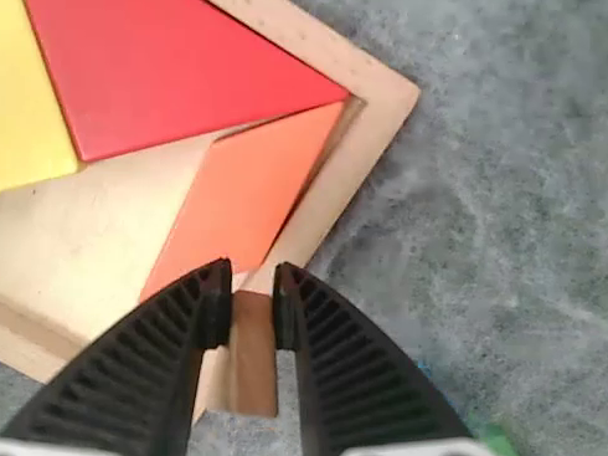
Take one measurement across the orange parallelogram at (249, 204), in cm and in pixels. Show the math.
Real size ≈ 2.6 cm
Endpoints: (194, 179), (285, 221)
Size in pixels = √((285 − 194)² + (221 − 179)²) = 100 px
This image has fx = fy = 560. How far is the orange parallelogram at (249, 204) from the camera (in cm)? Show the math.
Distance from the camera = focal length × real size ÷ size in pixels = 560 × 2.6 ÷ 100 = 14.6 cm
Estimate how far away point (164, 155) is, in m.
0.147
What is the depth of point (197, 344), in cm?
10.4
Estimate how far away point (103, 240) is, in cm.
15.3
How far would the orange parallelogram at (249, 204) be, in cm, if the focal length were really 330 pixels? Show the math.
Distance from the camera = focal length × real size ÷ size in pixels = 330 × 2.6 ÷ 100 = 8.6 cm
